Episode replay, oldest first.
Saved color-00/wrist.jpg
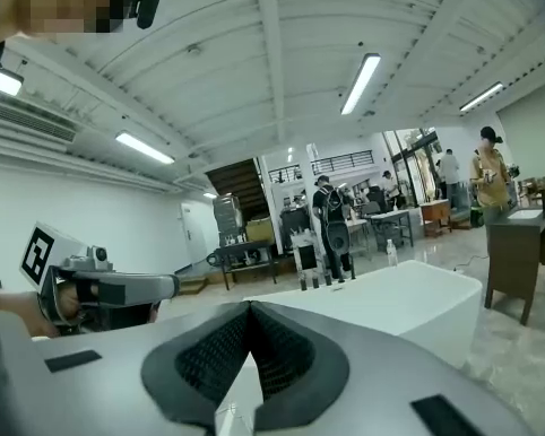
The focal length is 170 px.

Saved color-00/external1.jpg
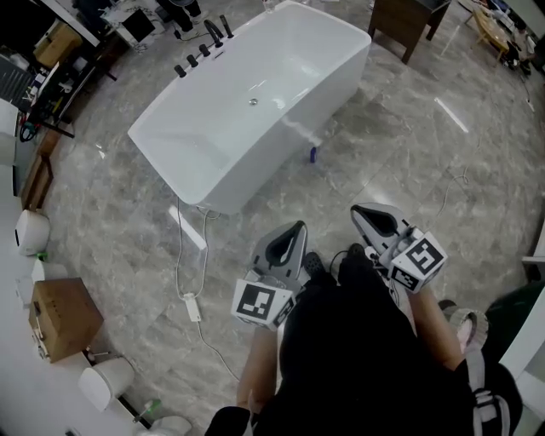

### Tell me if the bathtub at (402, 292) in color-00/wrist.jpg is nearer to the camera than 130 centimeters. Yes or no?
yes

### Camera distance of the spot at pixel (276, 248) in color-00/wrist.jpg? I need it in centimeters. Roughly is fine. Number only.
386

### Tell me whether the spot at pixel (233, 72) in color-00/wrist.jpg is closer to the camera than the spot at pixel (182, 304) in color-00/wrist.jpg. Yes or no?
yes

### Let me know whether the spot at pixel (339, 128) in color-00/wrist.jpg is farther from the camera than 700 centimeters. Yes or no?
no

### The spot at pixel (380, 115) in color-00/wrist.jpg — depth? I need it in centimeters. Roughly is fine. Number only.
324

